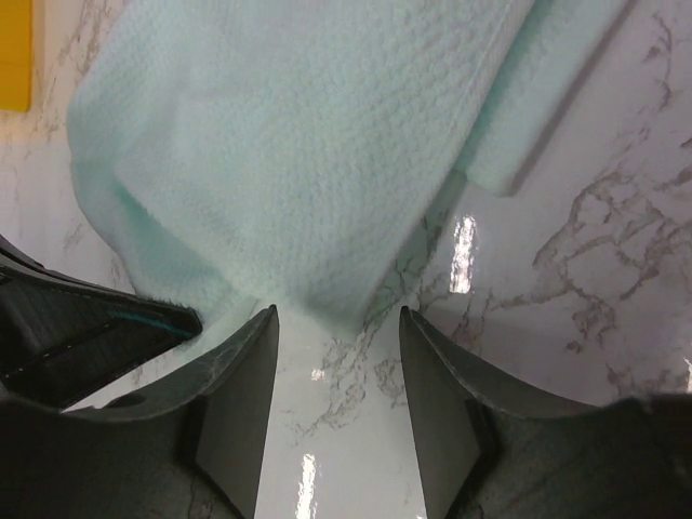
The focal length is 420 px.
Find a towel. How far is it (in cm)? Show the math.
Position in the image: (560, 35)
Edge pixels: (505, 61), (564, 99)
Size in pixels = sqrt((564 - 505)^2 + (99 - 61)^2) = 70 px
True size ≈ 2.2 cm
Distance from the camera = focal length * true size / size in pixels = 420 * 2.2 / 70 = 13.2 cm
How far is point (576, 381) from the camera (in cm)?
12.2
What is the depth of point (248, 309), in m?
0.198
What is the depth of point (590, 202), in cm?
11.8
